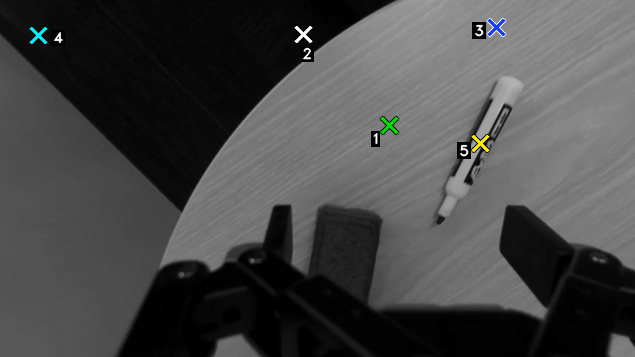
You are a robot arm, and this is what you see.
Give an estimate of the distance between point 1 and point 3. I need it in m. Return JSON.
{"estimate_m": 0.107}

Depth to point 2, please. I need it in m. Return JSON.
{"estimate_m": 1.011}

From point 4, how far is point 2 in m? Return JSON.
{"estimate_m": 0.719}

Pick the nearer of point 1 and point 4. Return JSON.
{"estimate": "point 1"}

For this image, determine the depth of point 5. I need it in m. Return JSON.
{"estimate_m": 0.285}

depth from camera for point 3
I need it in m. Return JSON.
{"estimate_m": 0.290}

